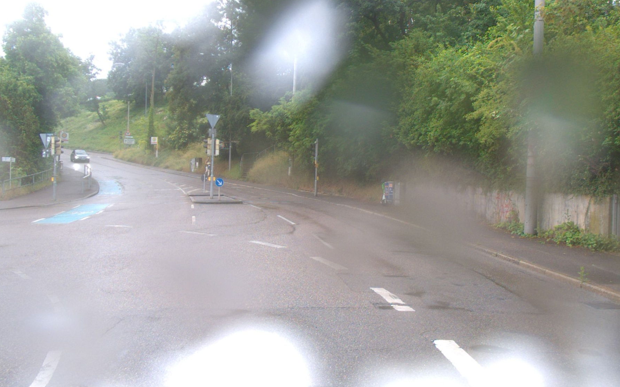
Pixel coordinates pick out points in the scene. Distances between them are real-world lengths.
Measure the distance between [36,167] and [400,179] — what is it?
24647 mm

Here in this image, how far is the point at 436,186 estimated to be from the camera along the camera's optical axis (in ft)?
76.2

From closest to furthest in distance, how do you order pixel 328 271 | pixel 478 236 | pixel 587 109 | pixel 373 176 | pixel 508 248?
pixel 328 271
pixel 587 109
pixel 508 248
pixel 478 236
pixel 373 176

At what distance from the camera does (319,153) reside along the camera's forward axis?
3642 centimetres

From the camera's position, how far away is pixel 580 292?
8.43 meters

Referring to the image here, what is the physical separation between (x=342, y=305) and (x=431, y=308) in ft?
3.76

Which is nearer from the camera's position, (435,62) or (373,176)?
(435,62)

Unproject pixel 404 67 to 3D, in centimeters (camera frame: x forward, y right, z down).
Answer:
(2584, 437, -553)

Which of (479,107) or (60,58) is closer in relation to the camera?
(479,107)

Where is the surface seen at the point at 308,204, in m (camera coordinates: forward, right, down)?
(28.45, -0.09, 0.54)

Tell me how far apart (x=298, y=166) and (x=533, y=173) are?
27.1 meters

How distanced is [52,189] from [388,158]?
822 inches

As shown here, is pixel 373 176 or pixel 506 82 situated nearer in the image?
pixel 506 82

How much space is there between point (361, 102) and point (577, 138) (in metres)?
12.8

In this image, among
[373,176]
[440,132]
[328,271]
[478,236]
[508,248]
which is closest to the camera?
[328,271]

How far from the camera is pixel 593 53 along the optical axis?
12.4 m

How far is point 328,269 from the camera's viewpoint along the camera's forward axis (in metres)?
10.0

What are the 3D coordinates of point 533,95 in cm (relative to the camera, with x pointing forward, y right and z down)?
(1374, 547, -229)

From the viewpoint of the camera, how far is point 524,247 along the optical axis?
12794mm

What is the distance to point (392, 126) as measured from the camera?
1020 inches

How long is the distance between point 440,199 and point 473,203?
10.3 feet

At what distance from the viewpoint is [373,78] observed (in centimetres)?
2668

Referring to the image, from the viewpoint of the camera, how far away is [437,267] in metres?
10.5
